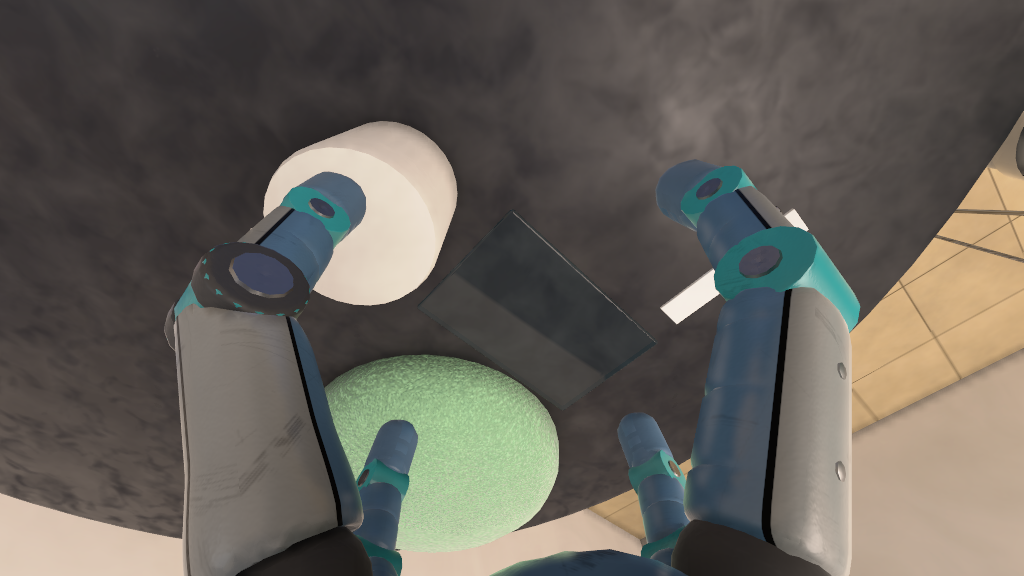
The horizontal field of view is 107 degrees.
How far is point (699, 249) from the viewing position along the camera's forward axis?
1.091 feet

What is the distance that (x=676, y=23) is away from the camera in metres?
0.25

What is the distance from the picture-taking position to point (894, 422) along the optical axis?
1487 mm

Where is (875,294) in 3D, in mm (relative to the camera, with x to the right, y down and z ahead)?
(340, 6, 358)

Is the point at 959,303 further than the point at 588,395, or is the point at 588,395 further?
the point at 959,303

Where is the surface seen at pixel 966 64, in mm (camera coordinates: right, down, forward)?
(315, -155, 265)

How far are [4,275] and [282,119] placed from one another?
1.008 ft

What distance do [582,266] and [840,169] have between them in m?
0.21

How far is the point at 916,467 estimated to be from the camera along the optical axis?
53.86 inches

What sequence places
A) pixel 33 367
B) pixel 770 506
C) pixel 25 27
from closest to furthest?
pixel 770 506 < pixel 25 27 < pixel 33 367

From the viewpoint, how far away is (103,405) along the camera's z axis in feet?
1.36

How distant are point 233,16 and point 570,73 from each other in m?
0.22

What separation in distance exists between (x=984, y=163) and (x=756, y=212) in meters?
0.41

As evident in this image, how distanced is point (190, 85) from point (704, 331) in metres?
0.47

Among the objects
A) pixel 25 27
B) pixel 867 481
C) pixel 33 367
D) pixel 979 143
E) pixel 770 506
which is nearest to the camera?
pixel 770 506

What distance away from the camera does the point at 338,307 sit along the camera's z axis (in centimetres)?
35.7

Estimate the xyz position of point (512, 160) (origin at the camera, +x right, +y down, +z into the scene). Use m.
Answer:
(0.000, -0.098, 0.293)

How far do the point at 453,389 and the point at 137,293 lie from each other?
11.78 inches

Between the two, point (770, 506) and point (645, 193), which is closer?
point (770, 506)

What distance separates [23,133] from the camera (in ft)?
0.92

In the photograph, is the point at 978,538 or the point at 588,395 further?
the point at 978,538

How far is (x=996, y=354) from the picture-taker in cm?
136.4

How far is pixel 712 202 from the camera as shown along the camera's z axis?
7.7 centimetres
